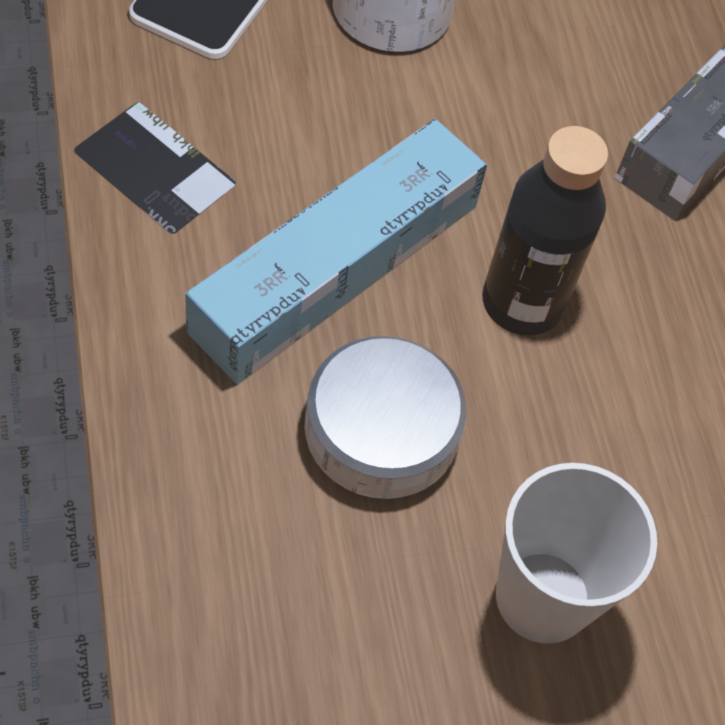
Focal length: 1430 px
What's the distance to the card at column 155, row 167 from the camera position?
=> 33.7 inches
What distance separates the bottle at column 547, row 234 from the camera?
=> 29.1 inches
What's farther from the viewpoint: pixel column 544, row 477 or pixel column 505, row 187?
=> pixel column 505, row 187
How far is the can at column 384, row 417 from where the picture was taken?
=> 29.6 inches
Measure how far the cup at column 571, row 550 and the bottle at column 547, row 234 are from each other.
=> 6.5 inches
